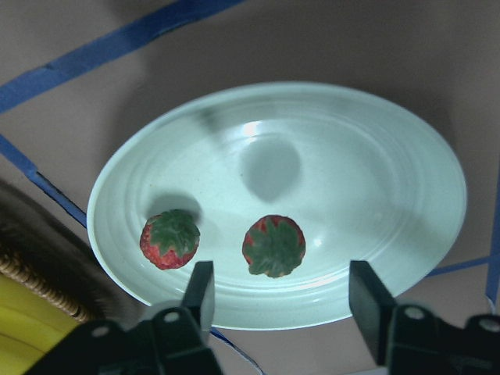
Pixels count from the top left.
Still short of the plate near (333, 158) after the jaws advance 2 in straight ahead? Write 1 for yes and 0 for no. 0
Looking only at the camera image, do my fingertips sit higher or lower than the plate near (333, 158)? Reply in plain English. In the camera image, the fingertips appear lower than the plate near (333, 158).
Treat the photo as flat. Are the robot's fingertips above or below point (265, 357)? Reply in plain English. The robot's fingertips appear above point (265, 357) in the photo.
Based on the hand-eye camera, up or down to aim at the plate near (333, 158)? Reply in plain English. Go up to aim at the plate near (333, 158).
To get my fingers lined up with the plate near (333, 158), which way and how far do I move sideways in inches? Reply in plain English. Best guess: 1.1 in right.
